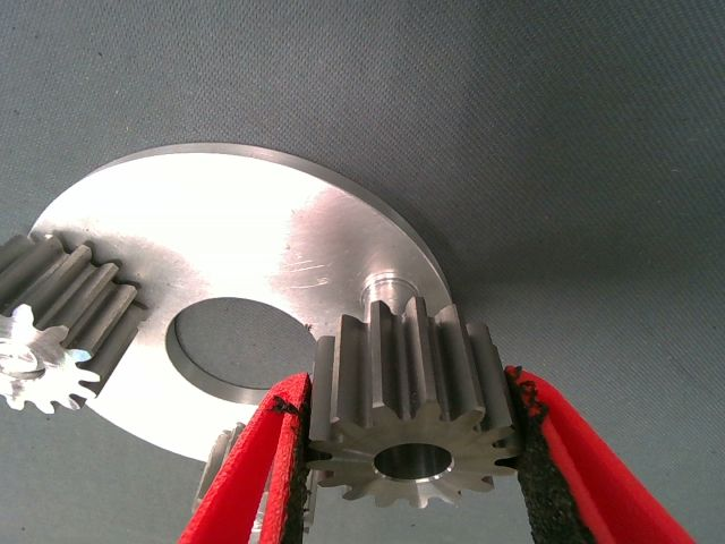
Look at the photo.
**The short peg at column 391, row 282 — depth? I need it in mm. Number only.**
117

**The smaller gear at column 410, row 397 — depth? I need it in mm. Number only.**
77

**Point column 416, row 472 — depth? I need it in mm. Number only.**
90

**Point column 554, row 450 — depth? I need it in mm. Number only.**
70

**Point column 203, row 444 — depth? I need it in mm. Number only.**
165

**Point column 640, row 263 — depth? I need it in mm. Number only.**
124

